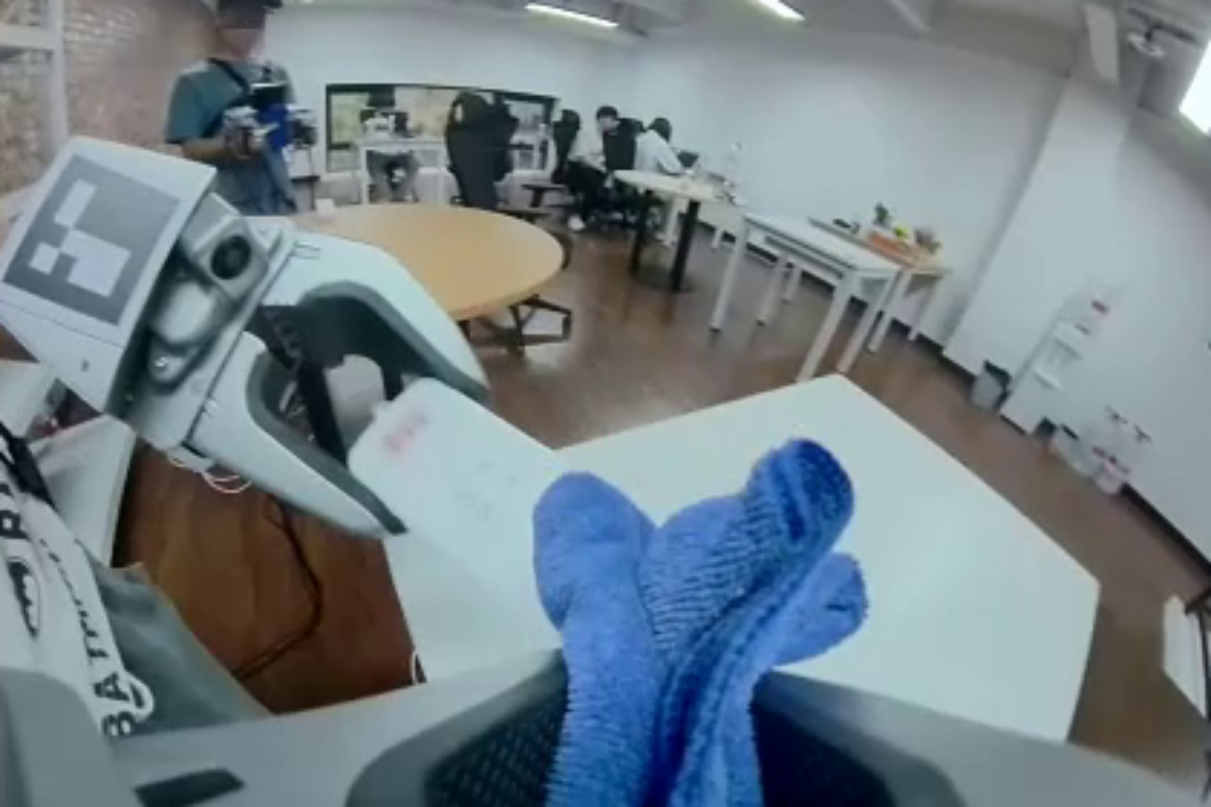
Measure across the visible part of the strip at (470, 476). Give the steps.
Real size ≈ 5.4 cm
Endpoints: (429, 542), (504, 422)
Size in pixels = √((504 − 429)² + (542 − 422)²) = 142 px
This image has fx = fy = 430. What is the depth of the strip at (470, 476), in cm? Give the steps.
Distance from the camera = focal length × real size / size in pixels = 430 × 5.4 / 142 = 16.4 cm
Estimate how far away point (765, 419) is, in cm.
62.9
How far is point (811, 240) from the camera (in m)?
2.169
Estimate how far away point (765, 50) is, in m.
3.570
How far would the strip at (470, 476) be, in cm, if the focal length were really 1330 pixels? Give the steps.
Distance from the camera = focal length × real size / size in pixels = 1330 × 5.4 / 142 = 50.6 cm
